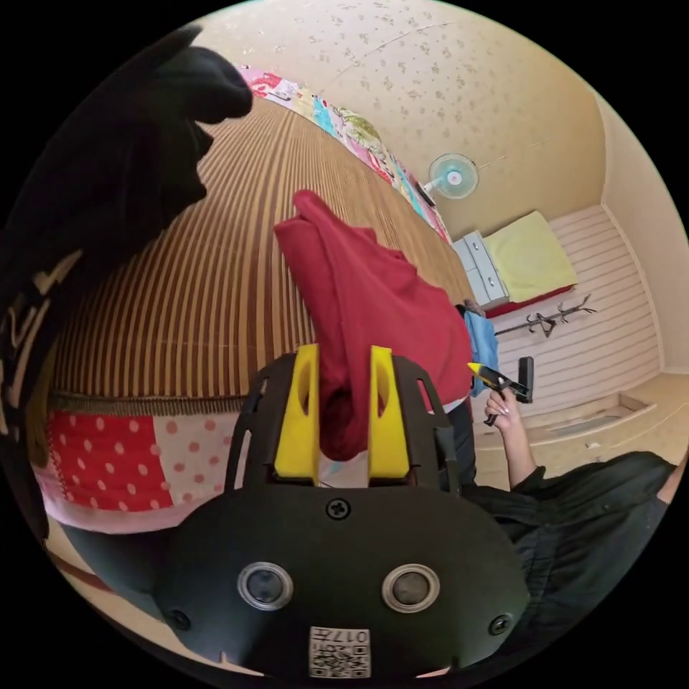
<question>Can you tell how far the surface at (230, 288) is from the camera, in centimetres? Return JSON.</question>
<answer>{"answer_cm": 19.5}</answer>
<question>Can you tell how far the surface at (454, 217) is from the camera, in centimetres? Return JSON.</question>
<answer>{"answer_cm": 202.8}</answer>
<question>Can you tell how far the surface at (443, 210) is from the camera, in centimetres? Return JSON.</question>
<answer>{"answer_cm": 193.5}</answer>
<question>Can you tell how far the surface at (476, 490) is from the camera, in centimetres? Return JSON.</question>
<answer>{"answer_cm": 40.8}</answer>
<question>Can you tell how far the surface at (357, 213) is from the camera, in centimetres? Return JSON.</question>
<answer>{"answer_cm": 47.2}</answer>
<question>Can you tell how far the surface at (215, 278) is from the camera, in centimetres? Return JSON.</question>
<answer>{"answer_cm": 18.5}</answer>
